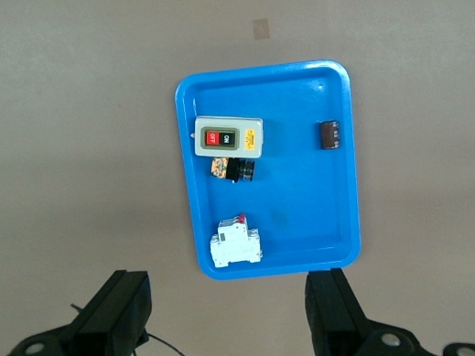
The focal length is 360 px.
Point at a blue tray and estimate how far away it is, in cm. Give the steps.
Position in the image: (299, 200)
Endpoints: (259, 67), (282, 273)
Apparent size = sqrt((282 - 259)**2 + (273 - 67)**2) = 207 px
Physical size ~ 32.9 cm
Depth = focal length * physical size / apparent size = 360 * 32.9 / 207 = 57.2 cm
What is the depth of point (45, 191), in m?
0.59
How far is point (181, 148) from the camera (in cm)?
54.2
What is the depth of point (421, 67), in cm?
55.1
